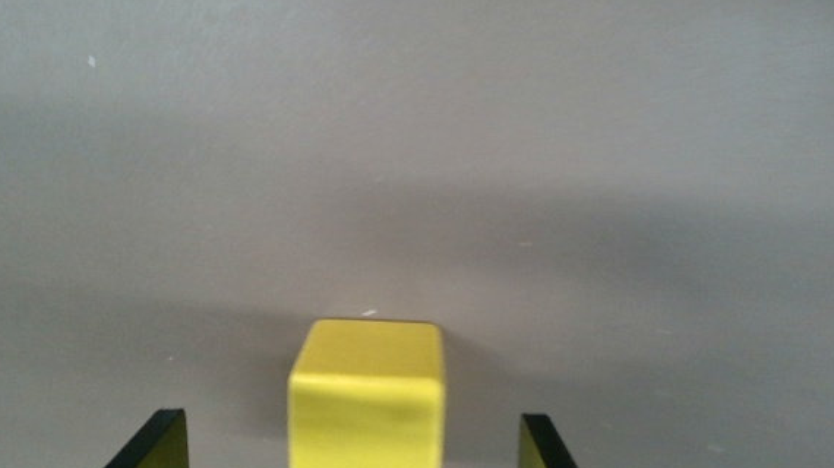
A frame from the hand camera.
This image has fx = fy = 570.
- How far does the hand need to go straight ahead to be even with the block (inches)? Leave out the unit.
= 0.6
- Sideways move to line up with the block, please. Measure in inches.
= 0.1 to the right
